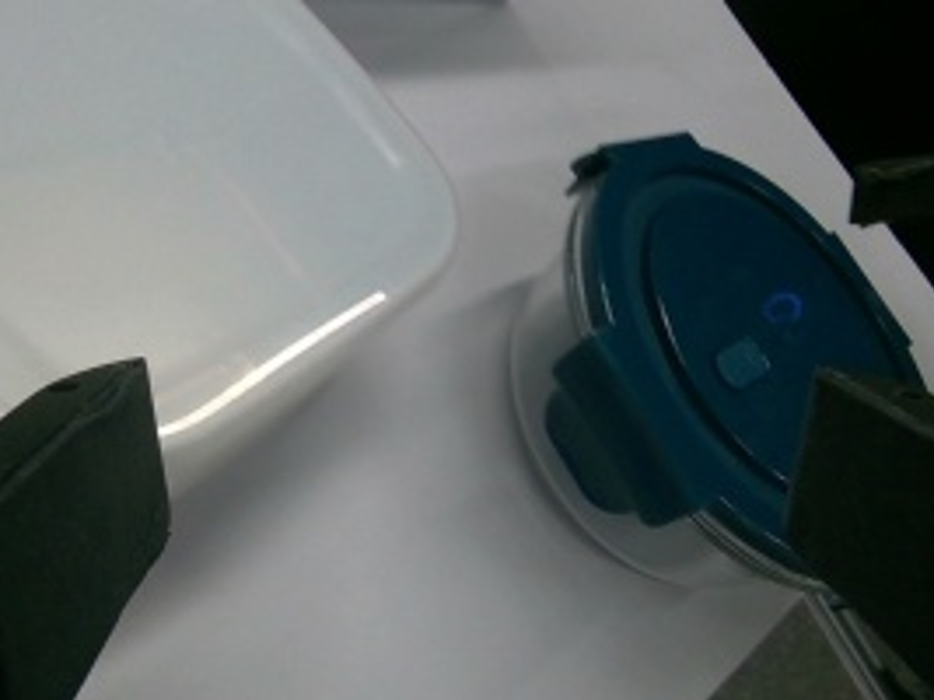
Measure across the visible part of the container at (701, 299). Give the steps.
Physical span ≈ 13.7 cm
Edge pixels: (612, 552), (786, 193)
Span in pixels = sqrt((786 - 612)^2 + (552 - 193)^2) = 399 px
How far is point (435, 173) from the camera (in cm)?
18.8
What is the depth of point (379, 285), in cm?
16.4
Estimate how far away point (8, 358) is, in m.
0.121
